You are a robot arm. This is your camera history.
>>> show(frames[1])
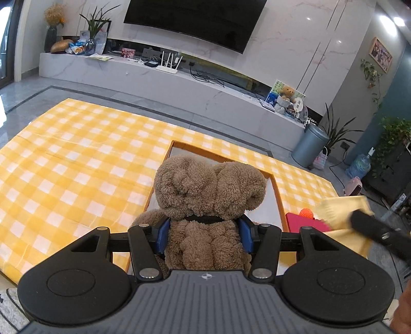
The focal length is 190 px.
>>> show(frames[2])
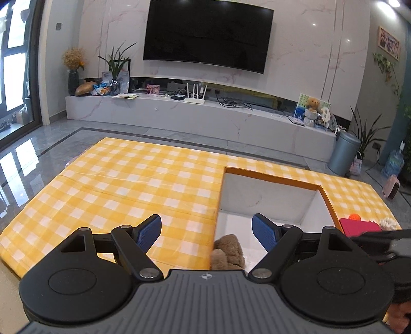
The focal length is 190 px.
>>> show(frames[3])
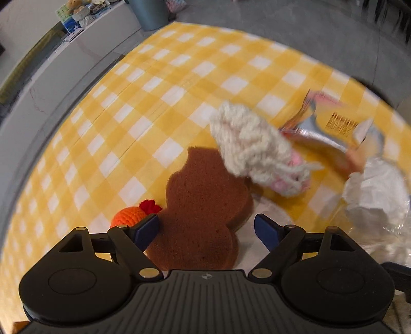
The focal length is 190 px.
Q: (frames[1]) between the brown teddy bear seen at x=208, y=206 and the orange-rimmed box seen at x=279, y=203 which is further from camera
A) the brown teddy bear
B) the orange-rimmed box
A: B) the orange-rimmed box
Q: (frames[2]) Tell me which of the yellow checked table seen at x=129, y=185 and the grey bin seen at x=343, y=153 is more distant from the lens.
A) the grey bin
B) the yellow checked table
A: A) the grey bin
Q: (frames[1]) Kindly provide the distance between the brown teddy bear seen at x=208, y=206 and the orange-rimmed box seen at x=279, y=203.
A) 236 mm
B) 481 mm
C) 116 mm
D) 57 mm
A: A) 236 mm
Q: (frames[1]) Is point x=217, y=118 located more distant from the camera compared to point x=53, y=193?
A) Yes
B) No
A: A) Yes
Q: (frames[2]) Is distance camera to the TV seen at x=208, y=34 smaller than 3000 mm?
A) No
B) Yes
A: B) Yes
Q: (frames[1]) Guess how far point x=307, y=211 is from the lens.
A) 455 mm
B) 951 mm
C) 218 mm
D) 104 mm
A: A) 455 mm
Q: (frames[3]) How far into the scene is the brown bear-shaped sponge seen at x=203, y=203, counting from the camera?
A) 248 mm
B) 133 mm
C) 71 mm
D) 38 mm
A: B) 133 mm
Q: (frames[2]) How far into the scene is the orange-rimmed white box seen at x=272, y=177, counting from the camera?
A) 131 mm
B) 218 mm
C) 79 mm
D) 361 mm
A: D) 361 mm
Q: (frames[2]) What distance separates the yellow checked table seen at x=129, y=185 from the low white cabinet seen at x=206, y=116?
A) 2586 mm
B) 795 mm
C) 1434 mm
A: C) 1434 mm
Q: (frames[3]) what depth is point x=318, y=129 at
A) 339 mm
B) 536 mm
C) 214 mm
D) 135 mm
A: D) 135 mm
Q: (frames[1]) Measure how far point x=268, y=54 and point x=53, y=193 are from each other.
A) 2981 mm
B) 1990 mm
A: B) 1990 mm
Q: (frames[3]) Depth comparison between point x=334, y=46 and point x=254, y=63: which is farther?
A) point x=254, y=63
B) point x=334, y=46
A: B) point x=334, y=46
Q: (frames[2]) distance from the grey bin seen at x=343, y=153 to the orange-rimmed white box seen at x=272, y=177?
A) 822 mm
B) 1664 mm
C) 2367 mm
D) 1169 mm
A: B) 1664 mm
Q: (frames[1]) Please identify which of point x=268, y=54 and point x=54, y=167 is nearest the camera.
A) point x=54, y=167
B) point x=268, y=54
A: A) point x=54, y=167
